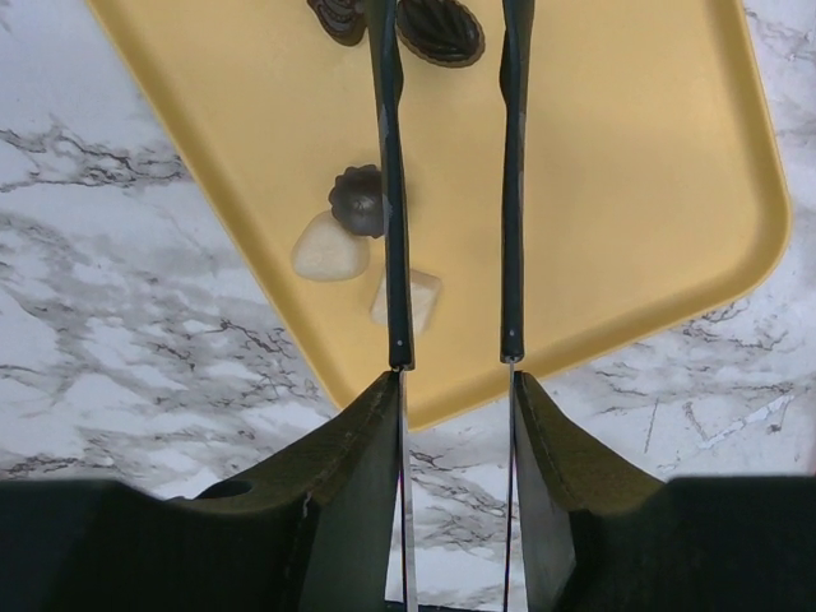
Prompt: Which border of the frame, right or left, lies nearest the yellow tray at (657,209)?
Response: Right

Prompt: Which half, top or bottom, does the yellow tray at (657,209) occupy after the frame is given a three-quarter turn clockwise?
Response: Top

